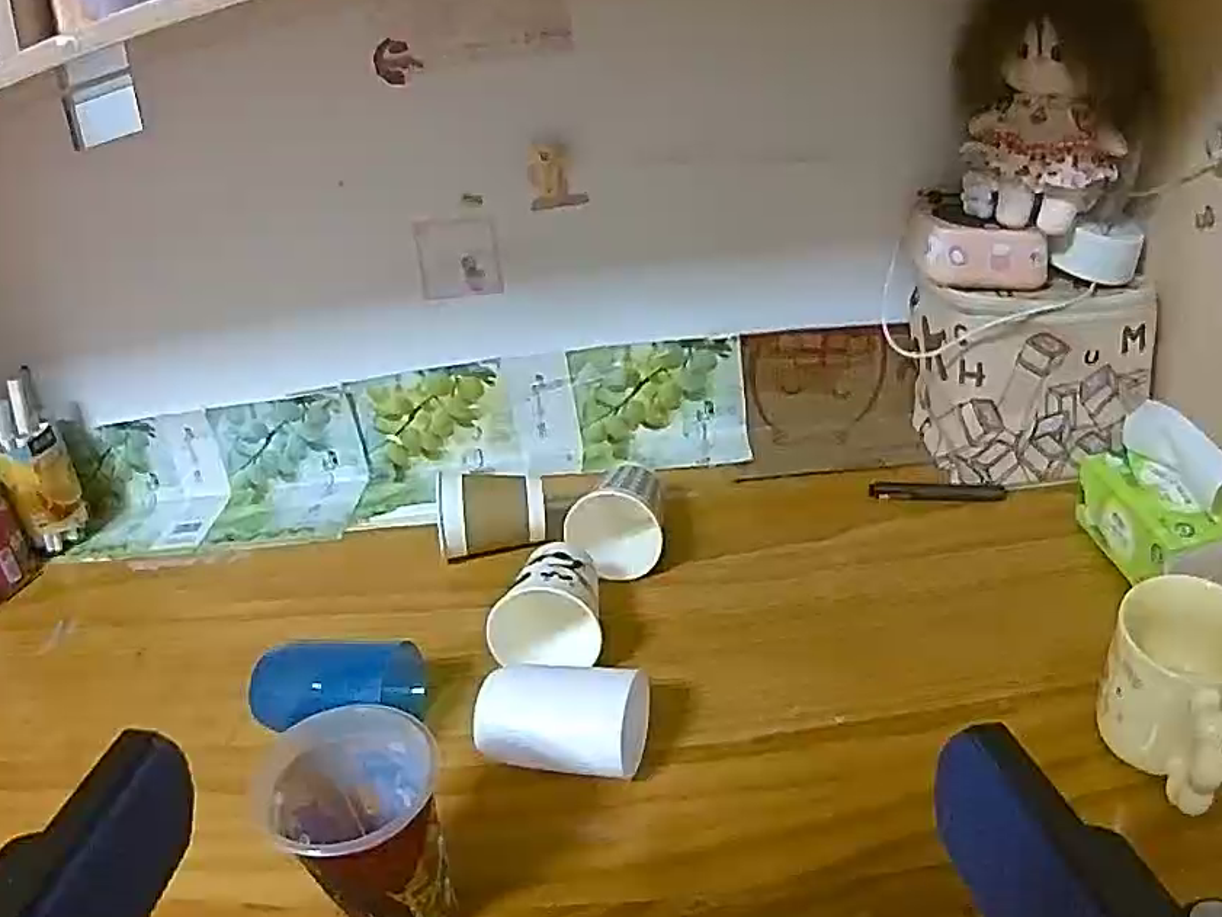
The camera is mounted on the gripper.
Operator: For a grab at the centre of this view, which way should the robot correct to get the doll, left or right?
Robot: right
Operator: If a laser pointer's dot moved from the doll to the blue cup seen at (300, 679) on a screen displaying this picture, would it travel left or right?
Robot: left
Operator: If this camera image were flipped horizontally once, which side of the white cup seen at (533, 718) would the blue cup seen at (300, 679) be on: left or right?
Robot: right
Operator: If fog creeps into the image from the top edge, which of the blue cup seen at (300, 679) or the doll is swallowed first?
Robot: the doll
Operator: Numbering the items starting from the image's left edge, which gets number 1, the white cup seen at (533, 718) or the printed plastic cup seen at (348, 778)?
Robot: the printed plastic cup
Operator: Suppose the image is cut down the middle and the two halves trade places. Would the printed plastic cup seen at (348, 778) then sit in the left-hand half?
Robot: no
